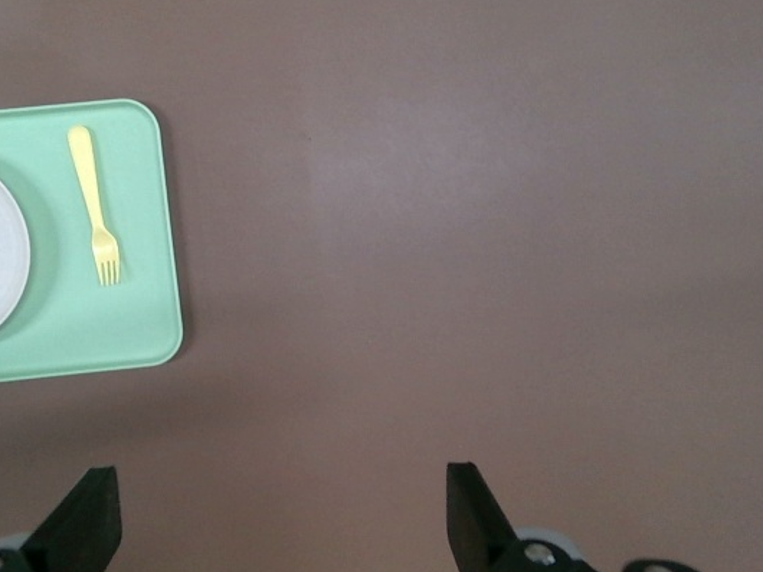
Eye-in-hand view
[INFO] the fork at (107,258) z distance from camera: 557 mm
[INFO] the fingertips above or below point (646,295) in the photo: Below
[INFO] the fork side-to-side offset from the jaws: Left: 199 mm
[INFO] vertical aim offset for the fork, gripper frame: Up: 24 mm
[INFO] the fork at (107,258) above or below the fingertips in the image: Above
